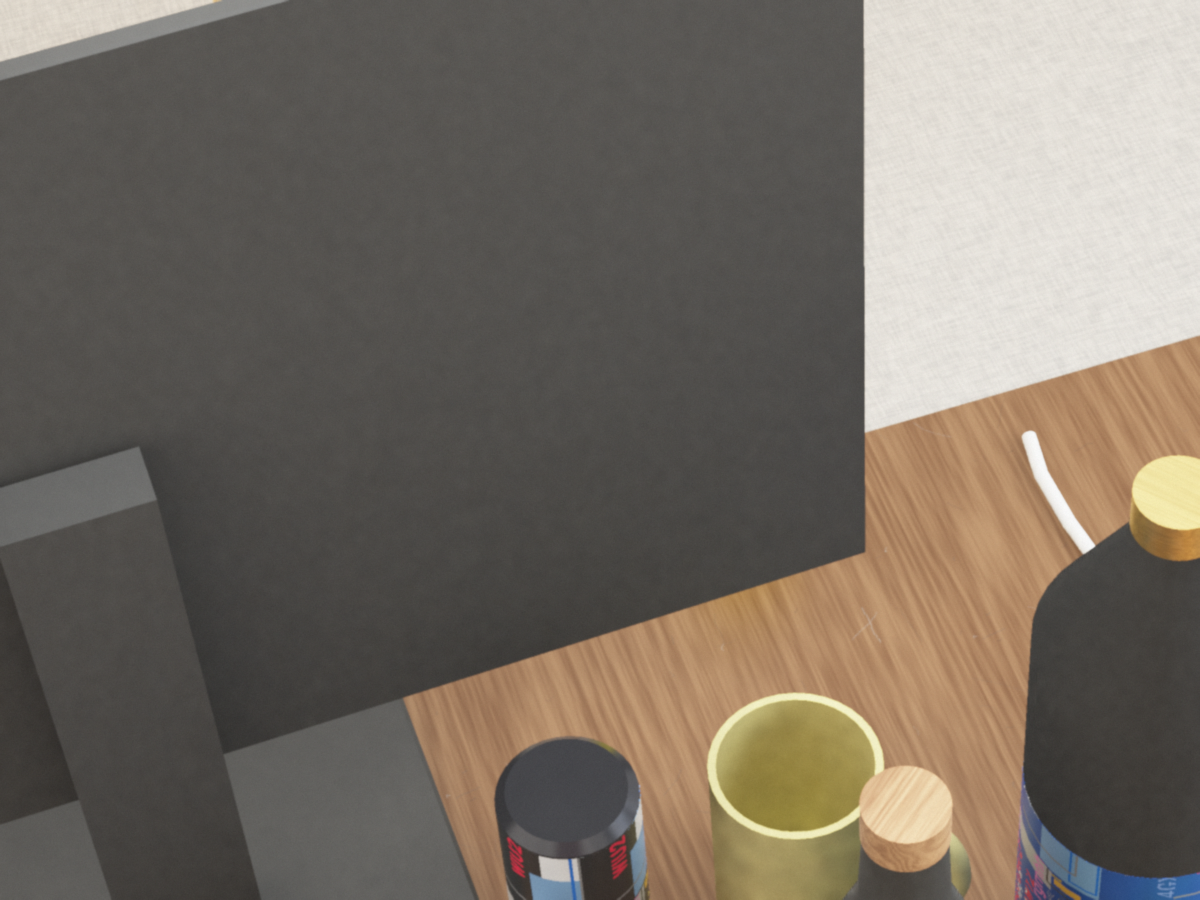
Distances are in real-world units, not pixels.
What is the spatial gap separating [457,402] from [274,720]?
6.77 inches

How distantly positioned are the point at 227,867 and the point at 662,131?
36.0cm

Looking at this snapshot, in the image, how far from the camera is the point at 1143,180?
2827 millimetres

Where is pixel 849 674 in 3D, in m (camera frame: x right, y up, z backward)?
(0.104, -0.094, -1.397)

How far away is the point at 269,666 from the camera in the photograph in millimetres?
1246

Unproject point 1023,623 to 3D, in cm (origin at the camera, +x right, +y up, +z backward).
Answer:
(17.9, -7.3, -140.8)

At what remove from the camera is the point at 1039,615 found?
1117 millimetres

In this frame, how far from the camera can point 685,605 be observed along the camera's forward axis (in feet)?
4.283

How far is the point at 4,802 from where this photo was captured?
1253 millimetres

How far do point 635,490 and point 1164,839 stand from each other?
0.794 feet

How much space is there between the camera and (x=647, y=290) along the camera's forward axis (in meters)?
1.163

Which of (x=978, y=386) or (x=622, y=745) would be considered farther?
(x=978, y=386)

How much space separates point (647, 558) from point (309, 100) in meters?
0.296

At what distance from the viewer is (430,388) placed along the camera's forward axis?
45.77 inches

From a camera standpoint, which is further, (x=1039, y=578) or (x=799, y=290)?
(x=1039, y=578)

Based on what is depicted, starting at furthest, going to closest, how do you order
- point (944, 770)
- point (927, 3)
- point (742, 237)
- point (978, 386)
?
point (927, 3), point (978, 386), point (944, 770), point (742, 237)

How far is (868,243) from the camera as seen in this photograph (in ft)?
9.187

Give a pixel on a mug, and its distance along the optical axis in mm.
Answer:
[794,789], 1321 mm
